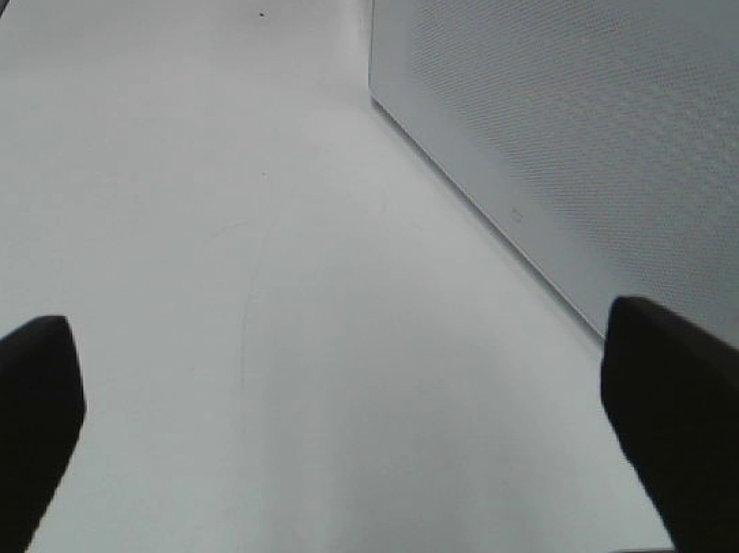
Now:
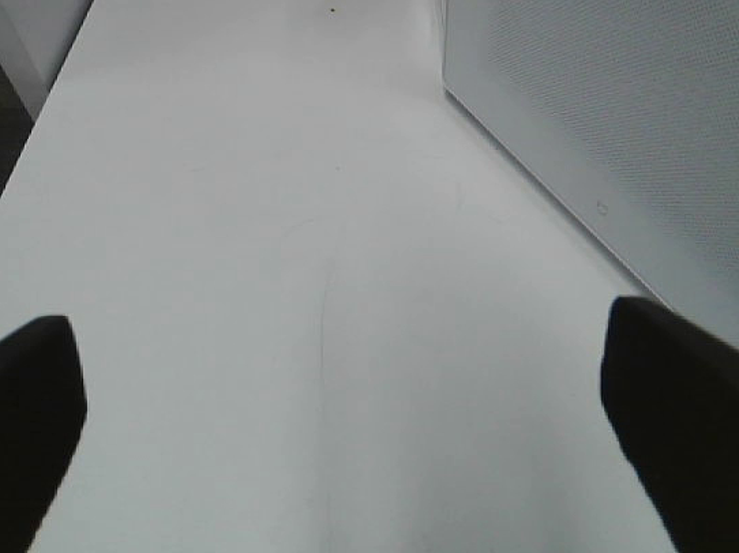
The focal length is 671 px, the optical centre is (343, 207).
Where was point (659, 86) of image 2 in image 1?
[566, 99]
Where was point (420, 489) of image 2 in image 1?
[337, 494]
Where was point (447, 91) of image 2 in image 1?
[373, 99]
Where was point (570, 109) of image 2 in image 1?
[487, 119]
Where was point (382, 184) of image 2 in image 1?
[307, 190]
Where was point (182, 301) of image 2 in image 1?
[97, 309]
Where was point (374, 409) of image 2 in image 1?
[293, 415]
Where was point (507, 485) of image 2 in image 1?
[422, 487]
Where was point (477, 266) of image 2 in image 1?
[398, 271]
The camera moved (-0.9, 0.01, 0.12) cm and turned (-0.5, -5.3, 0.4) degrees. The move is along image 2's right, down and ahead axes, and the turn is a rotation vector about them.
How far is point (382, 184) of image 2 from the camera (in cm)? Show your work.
Match in image 1: (307, 190)
Lens distortion: small
Corrected for the turn = (307, 190) rotated by (0.5, 5.3, -0.4) degrees = (369, 184)
Shift in x = 369 - 382 = -13 px
Pixels from centre = 369 - 343 = 26 px
Depth = (focal length * move right - pixels from centre * move ahead) / shift = (671 * (-0.9) - 26 * 0.12) / (-13) = (-603.9 - 3.12) / (-13) = -607.02 / (-13) = 46.7 cm
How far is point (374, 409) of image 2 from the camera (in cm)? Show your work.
Match in image 1: (293, 415)
Lens distortion: small
Corrected for the turn = (293, 415) rotated by (0.5, 5.3, -0.4) degrees = (357, 408)
Shift in x = 357 - 374 = -17 px
Pixels from centre = 357 - 343 = 14 px
Depth = (focal length * move right - pixels from centre * move ahead) / shift = (671 * (-0.9) - 14 * 0.12) / (-17) = (-603.9 - 1.68) / (-17) = -605.58 / (-17) = 35.6 cm
